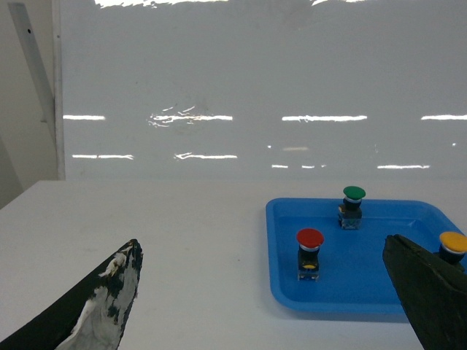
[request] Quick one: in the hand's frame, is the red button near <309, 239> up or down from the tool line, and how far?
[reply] Shift 8.1 inches down.
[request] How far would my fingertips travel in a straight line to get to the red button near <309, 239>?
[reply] My estimate: 12.9 inches.
